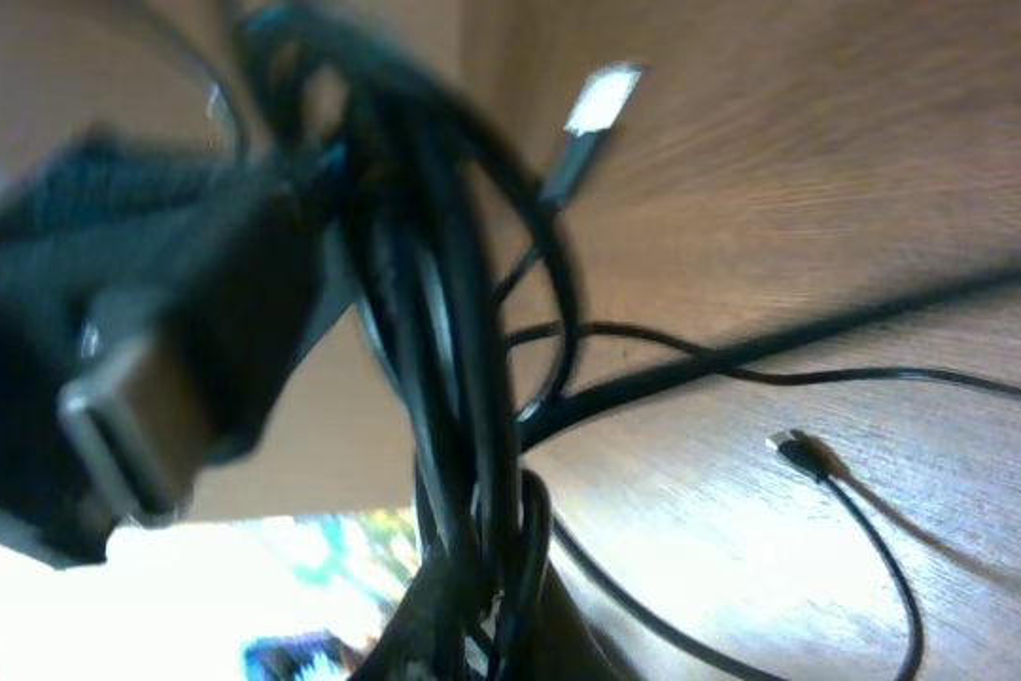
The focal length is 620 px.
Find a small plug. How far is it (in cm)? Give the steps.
Location: (789, 443)
Endpoints: (779, 433), (828, 474)
Size in pixels = sqrt((828 - 779)^2 + (474 - 433)^2) = 64 px
Real size ≈ 2.6 cm
Depth = focal length * real size / size in pixels = 620 * 2.6 / 64 = 25.2 cm
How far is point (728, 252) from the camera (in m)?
0.29
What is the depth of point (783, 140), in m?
0.26
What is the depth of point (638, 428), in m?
0.39
